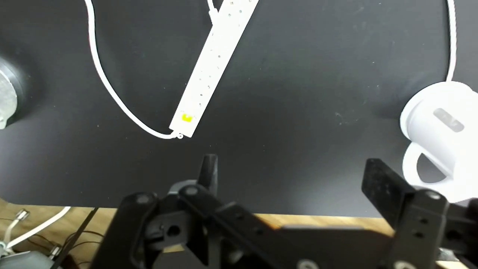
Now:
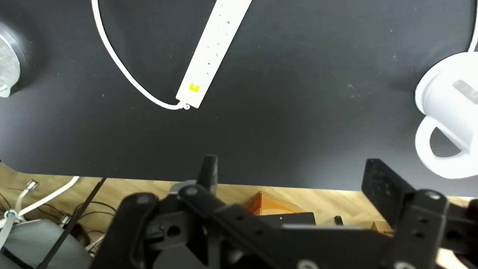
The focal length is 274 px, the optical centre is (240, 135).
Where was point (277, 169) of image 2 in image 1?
[270, 195]
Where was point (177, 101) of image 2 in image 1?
[171, 130]
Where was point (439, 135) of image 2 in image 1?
[425, 161]
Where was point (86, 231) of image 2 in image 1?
[77, 263]
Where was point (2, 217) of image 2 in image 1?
out of view
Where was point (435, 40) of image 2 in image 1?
[414, 71]
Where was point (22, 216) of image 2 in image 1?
[11, 248]
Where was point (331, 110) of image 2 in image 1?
[321, 137]
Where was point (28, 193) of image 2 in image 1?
[19, 223]
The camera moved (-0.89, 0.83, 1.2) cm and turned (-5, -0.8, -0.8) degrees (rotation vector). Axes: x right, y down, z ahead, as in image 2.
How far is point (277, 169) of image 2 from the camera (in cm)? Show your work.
Match in image 1: (270, 195)
Lens distortion: small
With the camera's turn undone = (270, 195) rotated by (5, 0.8, 0.8) degrees = (273, 171)
Disparity in x = 273 − 277 = -4 px, too small to triangulate
Depth ≈ 68.5 cm
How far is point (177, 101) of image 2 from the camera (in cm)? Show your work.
Match in image 1: (171, 130)
Lens distortion: small
With the camera's turn undone = (171, 130) rotated by (5, 0.8, 0.8) degrees = (175, 105)
Disparity in y = 105 − 101 = 4 px, too small to triangulate
Depth ≈ 58.9 cm
